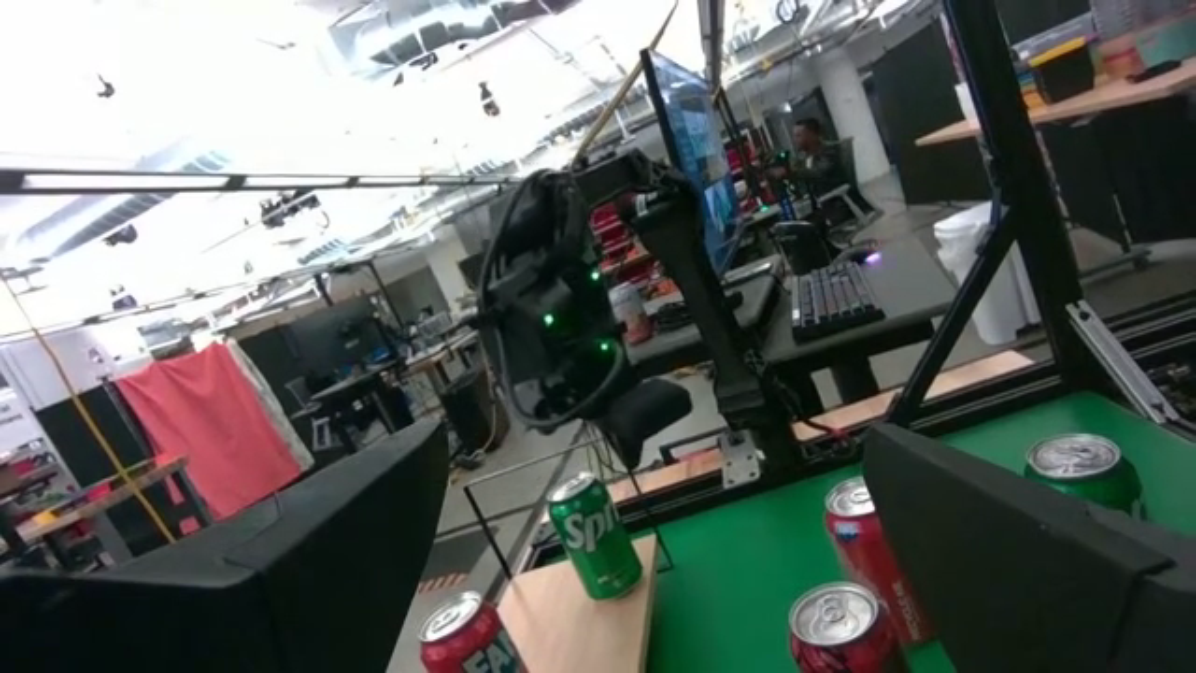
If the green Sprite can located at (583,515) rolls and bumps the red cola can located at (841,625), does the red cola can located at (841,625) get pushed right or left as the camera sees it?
right

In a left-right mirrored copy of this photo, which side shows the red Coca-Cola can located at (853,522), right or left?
left

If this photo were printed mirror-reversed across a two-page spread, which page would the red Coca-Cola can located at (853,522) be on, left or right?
left

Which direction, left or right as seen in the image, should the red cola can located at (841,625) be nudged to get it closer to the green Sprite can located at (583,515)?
left

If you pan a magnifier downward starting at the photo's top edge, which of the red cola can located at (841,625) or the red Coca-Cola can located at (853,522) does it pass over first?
the red Coca-Cola can

